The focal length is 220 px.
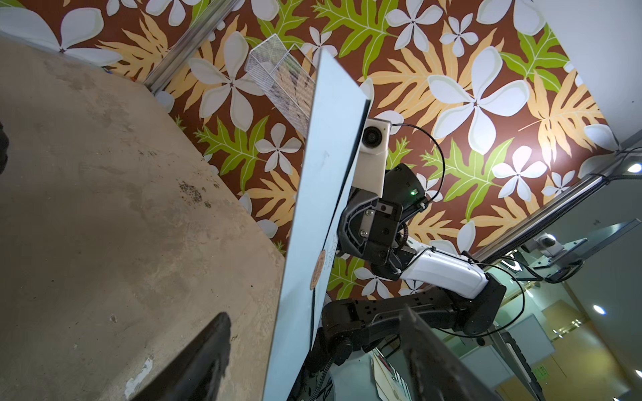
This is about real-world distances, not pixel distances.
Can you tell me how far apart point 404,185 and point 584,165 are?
697mm

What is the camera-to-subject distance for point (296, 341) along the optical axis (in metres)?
0.149

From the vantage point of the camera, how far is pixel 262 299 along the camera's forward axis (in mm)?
493

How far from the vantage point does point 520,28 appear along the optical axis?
0.582 meters

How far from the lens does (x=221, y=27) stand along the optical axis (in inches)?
26.40

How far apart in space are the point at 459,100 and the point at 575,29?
30.1 cm

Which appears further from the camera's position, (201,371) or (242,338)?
(242,338)

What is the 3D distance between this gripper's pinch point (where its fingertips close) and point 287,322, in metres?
0.032

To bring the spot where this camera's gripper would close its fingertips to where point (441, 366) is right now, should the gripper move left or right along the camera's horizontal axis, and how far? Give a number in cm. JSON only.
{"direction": "right", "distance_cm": 3.6}

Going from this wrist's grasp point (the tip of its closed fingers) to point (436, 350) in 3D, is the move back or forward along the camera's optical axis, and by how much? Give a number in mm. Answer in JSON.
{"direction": "back", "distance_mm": 24}

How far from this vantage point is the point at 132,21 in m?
0.528

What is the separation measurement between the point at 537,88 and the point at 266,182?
0.804 meters

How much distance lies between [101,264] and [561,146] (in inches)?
40.44

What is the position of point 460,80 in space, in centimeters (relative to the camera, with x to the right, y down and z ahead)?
(39.1, -30.0, 61.8)

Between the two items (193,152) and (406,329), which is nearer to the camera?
(406,329)

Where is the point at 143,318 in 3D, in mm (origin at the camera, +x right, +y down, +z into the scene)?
(-220, 143, 282)

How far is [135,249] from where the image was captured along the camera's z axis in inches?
12.91

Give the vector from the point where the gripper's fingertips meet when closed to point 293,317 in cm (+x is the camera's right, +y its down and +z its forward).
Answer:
(-1.4, 1.3, 3.0)

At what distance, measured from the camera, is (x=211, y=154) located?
0.741 metres

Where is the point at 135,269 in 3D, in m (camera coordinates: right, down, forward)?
(-0.253, 0.094, 0.310)

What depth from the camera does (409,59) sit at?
2.040 feet

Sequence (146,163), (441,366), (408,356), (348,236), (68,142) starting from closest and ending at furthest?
1. (441,366)
2. (408,356)
3. (348,236)
4. (68,142)
5. (146,163)

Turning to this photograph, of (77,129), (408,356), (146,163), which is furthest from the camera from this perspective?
(146,163)

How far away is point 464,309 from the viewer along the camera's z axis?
424mm

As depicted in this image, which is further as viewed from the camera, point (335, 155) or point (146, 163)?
point (146, 163)

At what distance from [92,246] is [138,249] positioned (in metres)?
0.054

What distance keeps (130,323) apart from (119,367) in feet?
0.139
